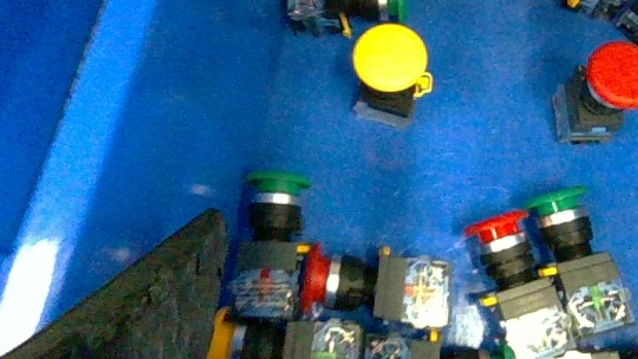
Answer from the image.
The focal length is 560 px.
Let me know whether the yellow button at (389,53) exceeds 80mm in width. No.
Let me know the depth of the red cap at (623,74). Approx. 274mm.
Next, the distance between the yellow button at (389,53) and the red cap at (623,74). Approx. 118mm.
